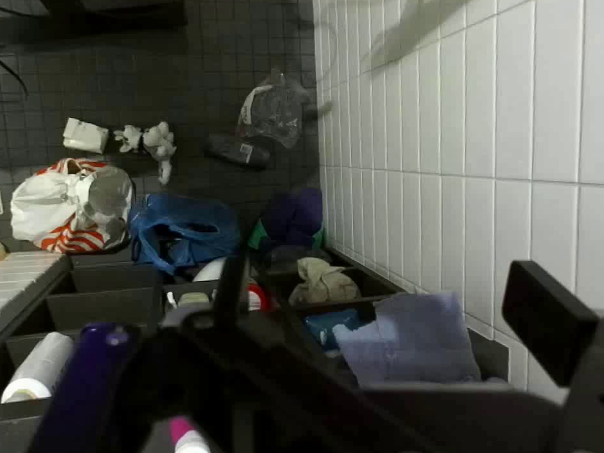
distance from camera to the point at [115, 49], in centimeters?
138.0 cm

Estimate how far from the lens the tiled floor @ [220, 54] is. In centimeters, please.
146.5 cm

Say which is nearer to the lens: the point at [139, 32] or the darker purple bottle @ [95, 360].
The darker purple bottle @ [95, 360]

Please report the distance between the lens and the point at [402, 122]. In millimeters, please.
1004 mm

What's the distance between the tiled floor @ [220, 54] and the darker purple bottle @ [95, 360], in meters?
1.496 m

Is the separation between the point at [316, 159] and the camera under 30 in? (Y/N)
N

